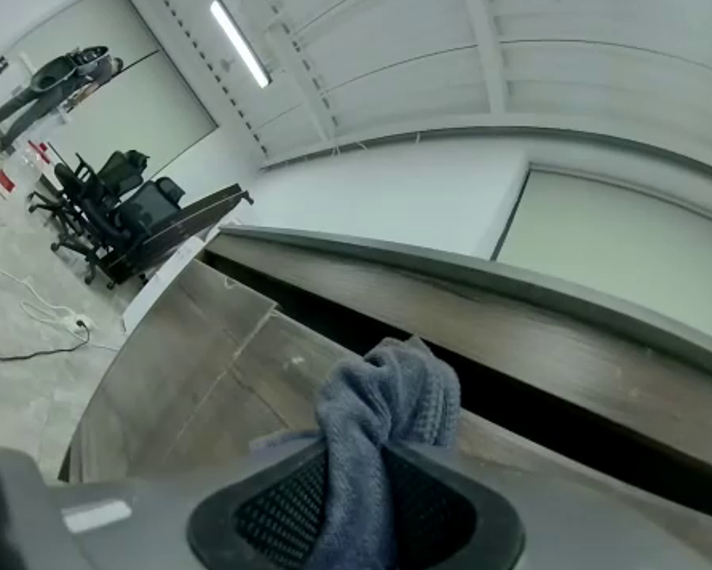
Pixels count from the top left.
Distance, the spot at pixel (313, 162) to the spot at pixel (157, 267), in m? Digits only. 2.103
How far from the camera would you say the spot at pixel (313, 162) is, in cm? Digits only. 275.6
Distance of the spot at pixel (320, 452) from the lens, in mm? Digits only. 80
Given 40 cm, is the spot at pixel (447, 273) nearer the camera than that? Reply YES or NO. YES
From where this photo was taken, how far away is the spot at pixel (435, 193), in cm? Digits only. 126.9
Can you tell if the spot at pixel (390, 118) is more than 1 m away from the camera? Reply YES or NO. YES
